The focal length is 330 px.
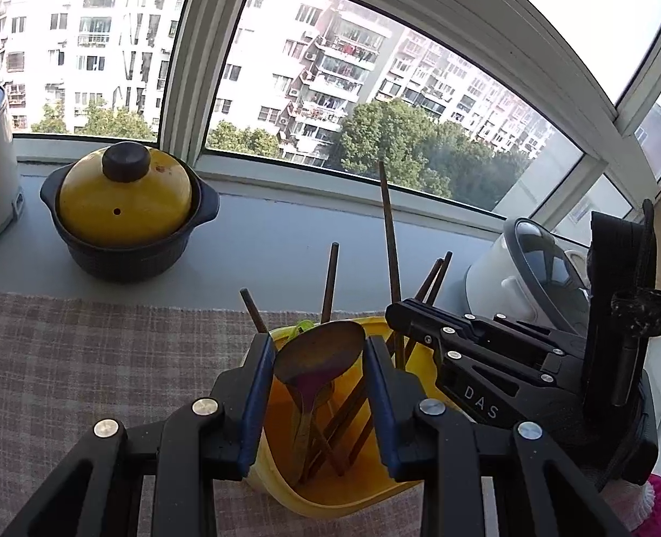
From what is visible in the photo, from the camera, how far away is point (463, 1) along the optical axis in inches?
11.21

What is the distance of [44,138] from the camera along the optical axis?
335 millimetres

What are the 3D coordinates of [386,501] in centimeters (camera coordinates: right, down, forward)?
(5.9, 23.3, 27.2)

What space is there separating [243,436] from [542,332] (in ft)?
0.66

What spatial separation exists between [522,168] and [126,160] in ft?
2.51

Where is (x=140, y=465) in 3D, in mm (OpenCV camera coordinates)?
(-45, 49, 61)

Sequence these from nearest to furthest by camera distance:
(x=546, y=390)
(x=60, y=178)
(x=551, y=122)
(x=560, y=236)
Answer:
(x=546, y=390), (x=60, y=178), (x=551, y=122), (x=560, y=236)

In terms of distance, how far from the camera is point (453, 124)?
1.727ft

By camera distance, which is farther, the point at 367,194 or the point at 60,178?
the point at 367,194

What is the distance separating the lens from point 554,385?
0.12 m

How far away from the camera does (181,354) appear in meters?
0.29

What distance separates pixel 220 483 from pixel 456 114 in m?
0.62

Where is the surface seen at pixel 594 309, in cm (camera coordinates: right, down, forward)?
(10.4, 1.7, 10.0)

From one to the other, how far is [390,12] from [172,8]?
0.27m

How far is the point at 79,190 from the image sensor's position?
0.24 meters

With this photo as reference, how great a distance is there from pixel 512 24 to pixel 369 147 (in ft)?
1.04

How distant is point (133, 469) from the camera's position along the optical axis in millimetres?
60

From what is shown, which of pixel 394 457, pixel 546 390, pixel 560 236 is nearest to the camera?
pixel 394 457

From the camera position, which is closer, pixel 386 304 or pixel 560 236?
pixel 386 304

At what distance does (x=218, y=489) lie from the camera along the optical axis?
22.6cm

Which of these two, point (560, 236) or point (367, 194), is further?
point (560, 236)

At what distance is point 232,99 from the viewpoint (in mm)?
407

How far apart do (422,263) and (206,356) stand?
383 mm
